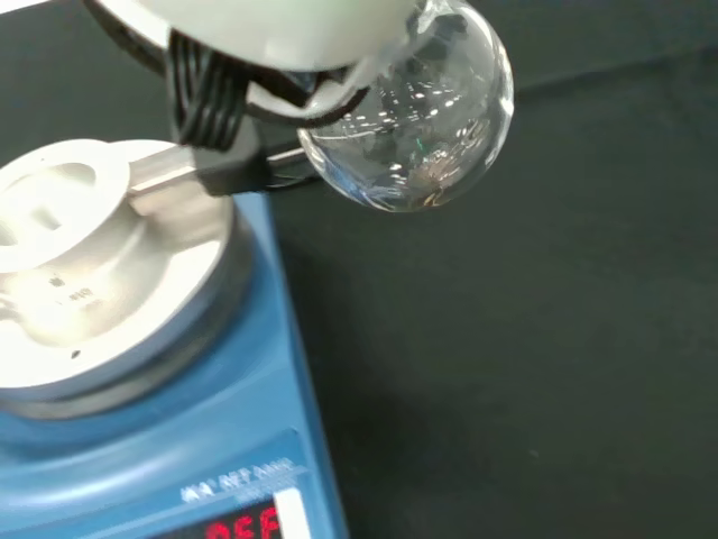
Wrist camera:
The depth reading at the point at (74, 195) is 307mm.
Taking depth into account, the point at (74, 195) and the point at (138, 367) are 88mm apart.
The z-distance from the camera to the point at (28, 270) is 268mm.
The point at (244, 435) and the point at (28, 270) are 105mm apart.
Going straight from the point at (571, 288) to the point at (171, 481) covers 211mm.
